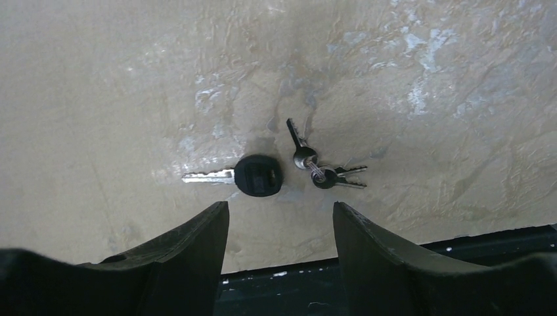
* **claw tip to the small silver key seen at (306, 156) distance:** 3.6 cm
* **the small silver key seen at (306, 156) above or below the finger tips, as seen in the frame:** above
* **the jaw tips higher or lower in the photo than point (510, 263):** higher
